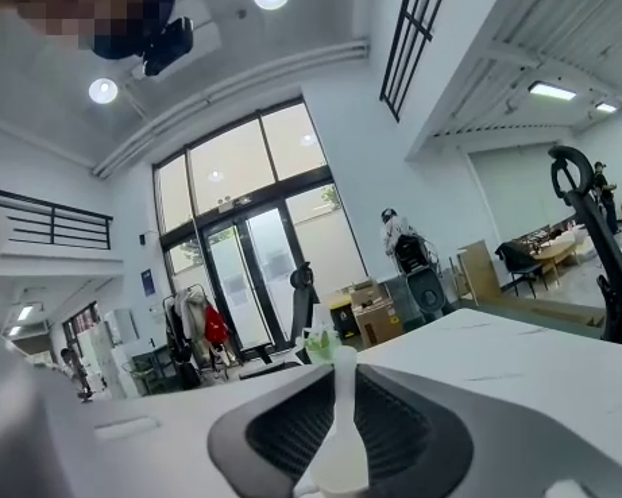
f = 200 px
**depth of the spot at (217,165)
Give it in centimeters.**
Around 377.0 cm.

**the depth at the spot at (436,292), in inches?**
Around 70.5 in.

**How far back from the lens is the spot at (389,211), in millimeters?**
Around 2214 mm.

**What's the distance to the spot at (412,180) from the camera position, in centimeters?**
Around 288.6 cm.

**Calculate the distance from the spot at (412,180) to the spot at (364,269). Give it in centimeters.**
Around 160.9 cm.

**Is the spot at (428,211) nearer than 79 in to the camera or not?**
No.

